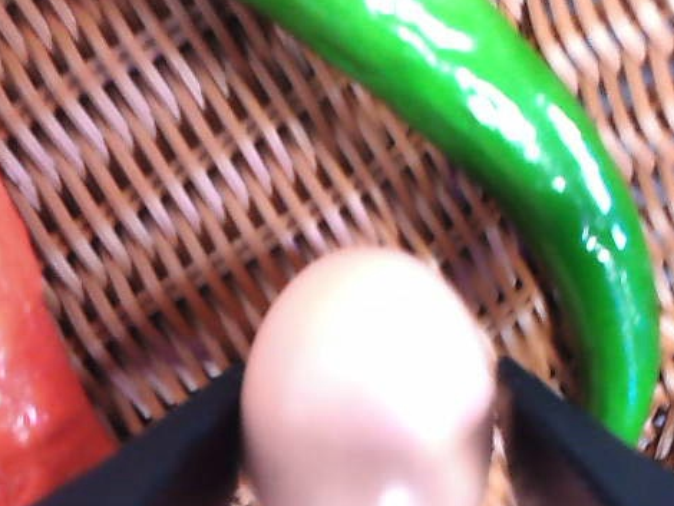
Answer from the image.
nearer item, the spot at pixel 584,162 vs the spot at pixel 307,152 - The spot at pixel 584,162
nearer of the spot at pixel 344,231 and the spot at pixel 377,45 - The spot at pixel 377,45
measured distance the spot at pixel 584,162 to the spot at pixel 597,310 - 1.2 inches
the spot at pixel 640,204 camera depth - 5.1 inches
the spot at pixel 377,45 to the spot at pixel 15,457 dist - 3.4 inches
